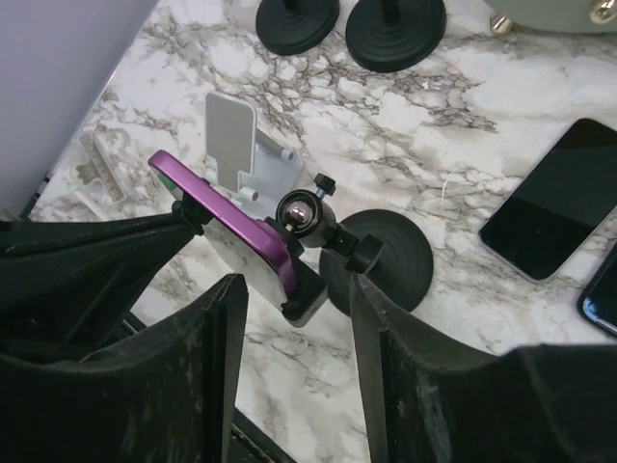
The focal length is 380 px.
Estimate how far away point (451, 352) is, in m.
0.072
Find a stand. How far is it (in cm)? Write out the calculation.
Location: (390, 34)
Edges: (345, 36), (442, 36)
Size in pixels = 442 - 345 = 97 px
Real size ≈ 10.9 cm
Distance from the camera = focal length × real size / size in pixels = 380 × 10.9 / 97 = 42.7 cm
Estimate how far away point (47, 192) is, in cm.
58.1
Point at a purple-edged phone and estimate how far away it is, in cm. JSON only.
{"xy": [247, 243], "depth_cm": 13.3}
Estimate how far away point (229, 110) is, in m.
0.339
